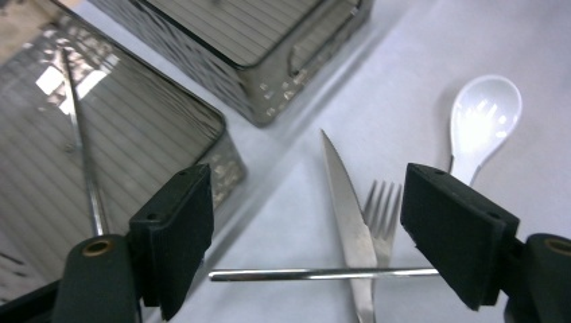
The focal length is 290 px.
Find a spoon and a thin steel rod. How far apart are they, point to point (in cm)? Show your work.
Spoon: pixel (486, 109), depth ≈ 21.6 cm
Thin steel rod: pixel (76, 113), depth ≈ 24.5 cm
Offset across the image ≈ 32.7 cm
Depth offset = 24.5 - 21.6 = 2.9 cm
Distance = sqrt(offset across the image^2 + depth offset^2) = sqrt(32.7^2 + 2.9^2) = 32.8 cm
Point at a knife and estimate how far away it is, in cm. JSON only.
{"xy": [360, 255], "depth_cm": 18.3}
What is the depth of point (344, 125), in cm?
22.8
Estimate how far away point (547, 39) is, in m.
0.24
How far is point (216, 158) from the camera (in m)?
0.16
